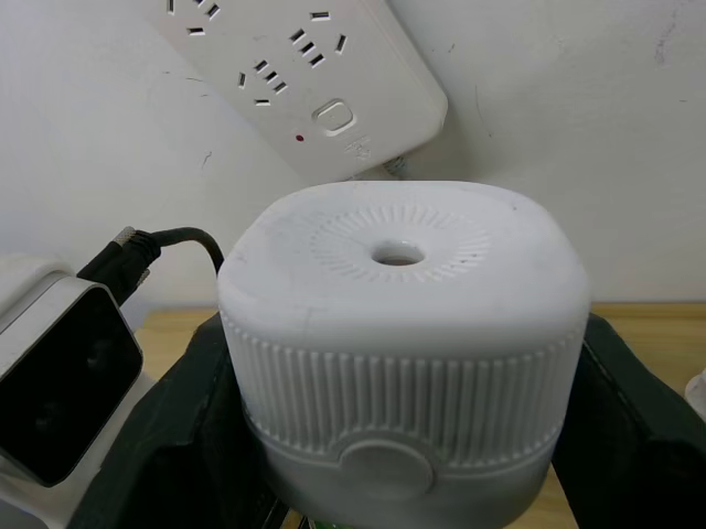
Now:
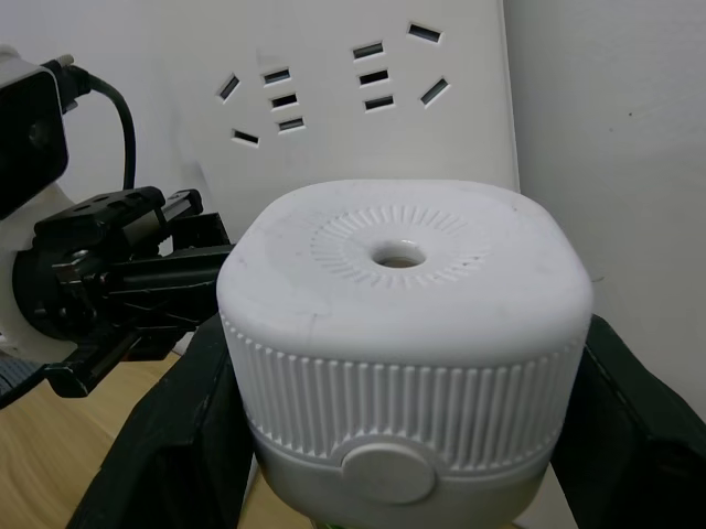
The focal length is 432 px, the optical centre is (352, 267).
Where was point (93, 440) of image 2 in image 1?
hidden
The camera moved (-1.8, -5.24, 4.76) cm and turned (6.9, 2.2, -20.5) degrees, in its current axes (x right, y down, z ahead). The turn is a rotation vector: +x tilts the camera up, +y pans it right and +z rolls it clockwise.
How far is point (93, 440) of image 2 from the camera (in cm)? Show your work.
Same point in image 1: hidden, so can't triangulate
Estimated depth ≈ 40.4 cm
